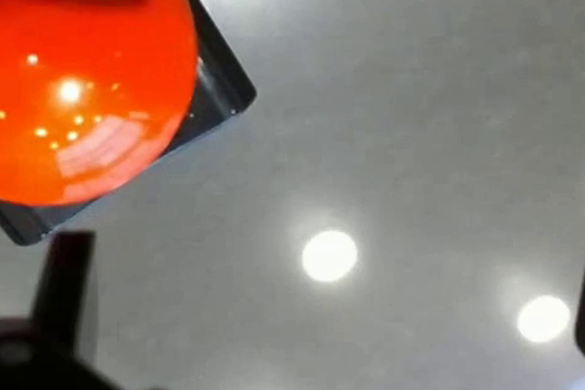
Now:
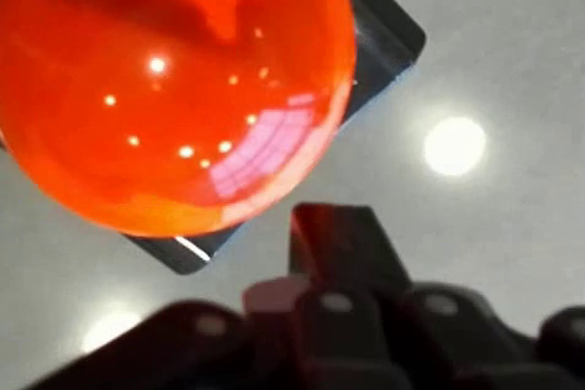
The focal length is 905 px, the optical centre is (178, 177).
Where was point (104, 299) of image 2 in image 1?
out of view
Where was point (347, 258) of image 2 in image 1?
on the gripper
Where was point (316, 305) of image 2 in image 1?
on the gripper
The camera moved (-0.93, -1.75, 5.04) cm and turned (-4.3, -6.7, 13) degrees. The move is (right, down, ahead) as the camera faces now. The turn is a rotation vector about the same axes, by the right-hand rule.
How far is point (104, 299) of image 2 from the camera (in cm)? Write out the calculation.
In image 1: out of view, so can't triangulate
Depth by eye ≈ 33.9 cm
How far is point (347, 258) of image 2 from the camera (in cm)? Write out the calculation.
In image 1: it moves with the camera, so can't triangulate
Depth by eye ≈ 14.5 cm
